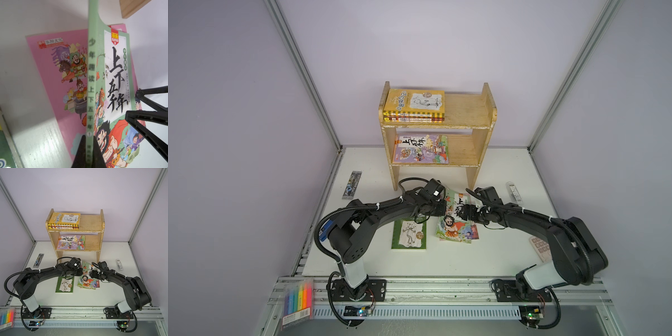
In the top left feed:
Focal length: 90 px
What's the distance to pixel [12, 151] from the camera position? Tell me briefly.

Roughly 10.9 centimeters.

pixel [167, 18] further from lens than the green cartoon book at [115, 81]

Yes.

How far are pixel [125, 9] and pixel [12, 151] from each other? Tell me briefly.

About 26.3 centimeters apart.

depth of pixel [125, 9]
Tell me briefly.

Around 17.2 centimeters.

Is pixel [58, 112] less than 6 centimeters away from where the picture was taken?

No.

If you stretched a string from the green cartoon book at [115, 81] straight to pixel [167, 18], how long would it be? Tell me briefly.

Roughly 23.8 centimeters.

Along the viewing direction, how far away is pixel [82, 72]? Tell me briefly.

About 14.8 centimeters from the camera.

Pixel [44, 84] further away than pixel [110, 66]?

No.

